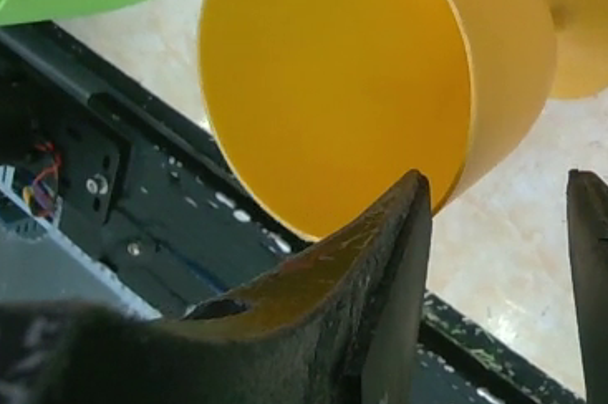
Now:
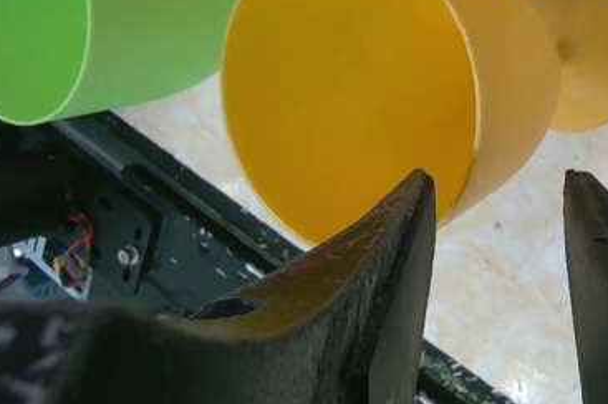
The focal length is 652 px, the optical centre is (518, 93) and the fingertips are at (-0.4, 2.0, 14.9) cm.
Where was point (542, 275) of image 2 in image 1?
[512, 203]
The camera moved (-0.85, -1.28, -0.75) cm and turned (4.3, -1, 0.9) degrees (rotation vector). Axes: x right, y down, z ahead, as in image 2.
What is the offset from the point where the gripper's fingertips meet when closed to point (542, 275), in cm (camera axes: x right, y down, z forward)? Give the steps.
Same point in image 1: (512, 203)
Lens distortion: small
Without the rotation = (512, 203) rotated by (-4.3, 1, -0.9) degrees = (526, 254)
Disparity in y = 254 - 275 = -21 px
Pixels from centre = 254 - 93 = 161 px
Depth = (focal length × move down - pixels from centre × move ahead) / disparity = (652 × (-1.28) - 161 × (-0.75)) / (-21) = (-834.56 - (-120.75)) / (-21) = -713.81 / (-21) = 34.0 cm
Right of the camera = (x - centre x) × depth / focal length = (542 - 518) × 34.0 / 652 = 1.3 cm
Down from the camera = (y - centre y) × depth / focal length = (275 - 93) × 34.0 / 652 = 9.5 cm
From the fingertips = (right, down, depth) - fingertips = (1.3, 9.5, 34.0) - (-0.4, 2.0, 14.9) = (1.7, 7.5, 19.1) cm
If I closed now, would that point be between the fingertips? no
